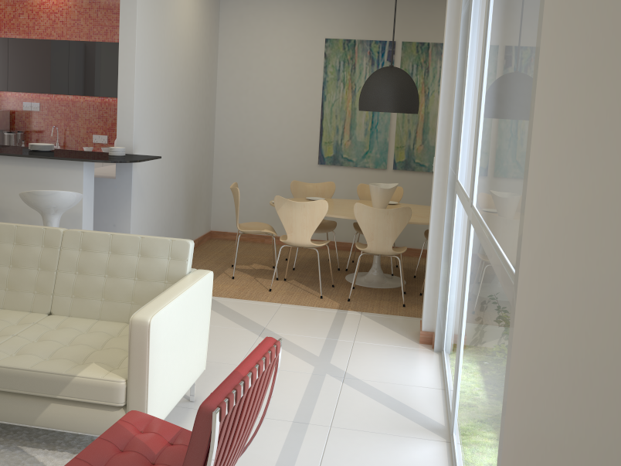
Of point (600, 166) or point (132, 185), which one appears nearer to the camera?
point (600, 166)

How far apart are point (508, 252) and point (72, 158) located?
4054 millimetres

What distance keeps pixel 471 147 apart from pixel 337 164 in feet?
14.6

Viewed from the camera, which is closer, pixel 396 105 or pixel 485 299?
pixel 485 299

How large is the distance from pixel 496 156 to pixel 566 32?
1.49 metres

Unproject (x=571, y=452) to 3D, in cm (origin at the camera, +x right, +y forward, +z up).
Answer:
(37, 100, -31)

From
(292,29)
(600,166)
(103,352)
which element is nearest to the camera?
(600,166)

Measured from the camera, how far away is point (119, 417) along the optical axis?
10.5 feet

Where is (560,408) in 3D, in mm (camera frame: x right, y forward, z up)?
(385, 1082, -269)

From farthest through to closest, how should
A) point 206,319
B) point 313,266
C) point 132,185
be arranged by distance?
point 313,266 → point 132,185 → point 206,319

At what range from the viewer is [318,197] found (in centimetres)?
746

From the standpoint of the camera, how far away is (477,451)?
8.61 ft

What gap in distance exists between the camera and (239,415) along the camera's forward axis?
2376mm

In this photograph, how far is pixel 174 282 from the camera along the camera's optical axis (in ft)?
12.8

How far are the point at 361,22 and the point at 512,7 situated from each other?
18.6 ft

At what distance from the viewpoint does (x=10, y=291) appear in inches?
158

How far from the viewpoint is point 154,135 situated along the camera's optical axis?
254 inches

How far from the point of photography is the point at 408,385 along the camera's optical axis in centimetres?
444

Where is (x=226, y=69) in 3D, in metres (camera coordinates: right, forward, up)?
(-1.03, 8.23, 2.00)

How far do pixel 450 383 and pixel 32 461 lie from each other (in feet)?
7.60

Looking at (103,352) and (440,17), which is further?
(440,17)

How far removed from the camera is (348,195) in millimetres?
8271

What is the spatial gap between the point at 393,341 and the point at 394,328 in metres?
0.30
